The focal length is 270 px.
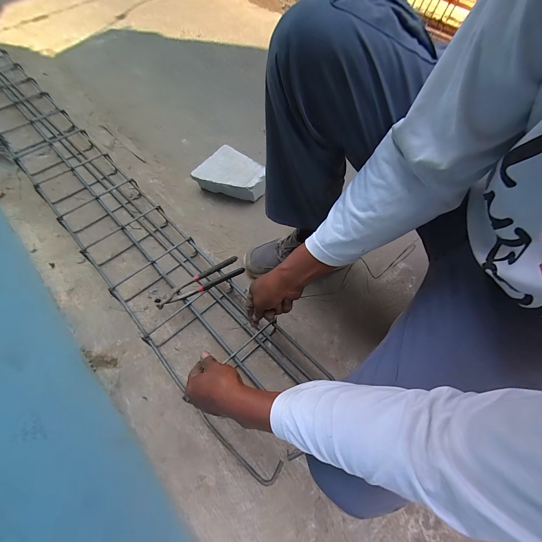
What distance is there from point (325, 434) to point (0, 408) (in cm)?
61.8

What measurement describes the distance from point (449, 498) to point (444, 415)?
0.202ft

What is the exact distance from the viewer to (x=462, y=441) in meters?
0.215

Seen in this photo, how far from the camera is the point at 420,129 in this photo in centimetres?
29.2

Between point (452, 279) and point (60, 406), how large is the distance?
750 millimetres

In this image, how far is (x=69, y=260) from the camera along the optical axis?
758 mm

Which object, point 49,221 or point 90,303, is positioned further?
point 49,221

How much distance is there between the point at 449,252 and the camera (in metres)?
0.392

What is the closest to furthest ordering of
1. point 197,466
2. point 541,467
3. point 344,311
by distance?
point 541,467 < point 197,466 < point 344,311

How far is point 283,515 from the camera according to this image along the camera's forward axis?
0.499 metres

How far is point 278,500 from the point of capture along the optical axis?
0.509m

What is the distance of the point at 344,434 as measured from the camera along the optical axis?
0.927 feet

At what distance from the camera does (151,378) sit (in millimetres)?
608

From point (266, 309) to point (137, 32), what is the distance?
5.572 feet

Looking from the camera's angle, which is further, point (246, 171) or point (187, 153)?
point (187, 153)

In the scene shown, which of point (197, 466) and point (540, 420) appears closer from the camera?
point (540, 420)

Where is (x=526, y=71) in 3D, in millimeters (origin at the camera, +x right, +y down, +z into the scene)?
(191, -149, 199)

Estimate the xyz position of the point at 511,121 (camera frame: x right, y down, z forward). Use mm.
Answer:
(212, -132, 236)

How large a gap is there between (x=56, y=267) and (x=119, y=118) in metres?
0.651

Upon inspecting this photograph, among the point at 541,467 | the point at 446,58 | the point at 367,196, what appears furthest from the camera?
the point at 367,196

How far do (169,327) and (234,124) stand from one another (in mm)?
801

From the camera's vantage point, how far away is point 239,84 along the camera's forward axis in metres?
1.184

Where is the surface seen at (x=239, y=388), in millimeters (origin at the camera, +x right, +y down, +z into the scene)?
(-43, 164, 372)
